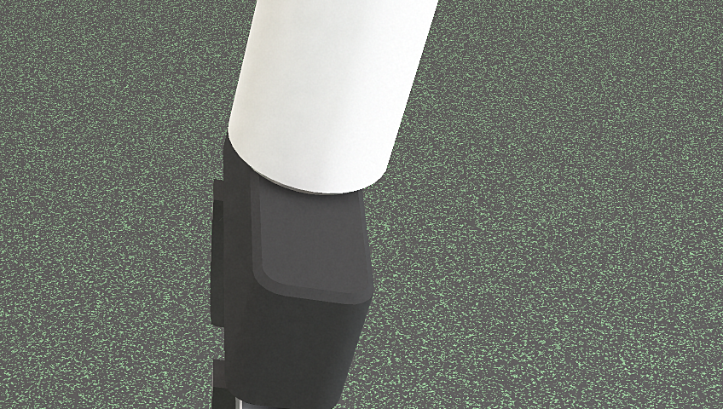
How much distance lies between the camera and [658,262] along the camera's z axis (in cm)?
144.5

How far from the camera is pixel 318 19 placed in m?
0.37

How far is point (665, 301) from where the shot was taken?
4.498 ft

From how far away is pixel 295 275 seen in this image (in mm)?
376

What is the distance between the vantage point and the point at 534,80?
192.3 centimetres

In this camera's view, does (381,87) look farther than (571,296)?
No

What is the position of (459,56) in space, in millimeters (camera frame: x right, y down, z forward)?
(123, -187, 2010)

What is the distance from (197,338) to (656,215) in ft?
1.62

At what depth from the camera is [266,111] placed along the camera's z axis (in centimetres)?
39.2

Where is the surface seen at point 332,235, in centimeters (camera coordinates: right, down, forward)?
(-0.7, 0.8, 39.2)

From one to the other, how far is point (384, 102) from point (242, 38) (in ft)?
5.61

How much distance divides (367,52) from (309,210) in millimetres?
46

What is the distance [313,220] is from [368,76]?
0.04 metres

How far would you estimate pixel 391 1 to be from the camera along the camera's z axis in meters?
0.37

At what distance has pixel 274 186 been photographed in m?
0.40

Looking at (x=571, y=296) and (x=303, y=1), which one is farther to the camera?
(x=571, y=296)

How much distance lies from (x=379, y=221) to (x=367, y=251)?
44.70 inches

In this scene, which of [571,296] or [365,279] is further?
[571,296]

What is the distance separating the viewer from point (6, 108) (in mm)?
1826

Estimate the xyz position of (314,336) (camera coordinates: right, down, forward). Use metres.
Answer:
(-0.011, 0.032, 0.381)

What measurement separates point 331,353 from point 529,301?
1.00 metres
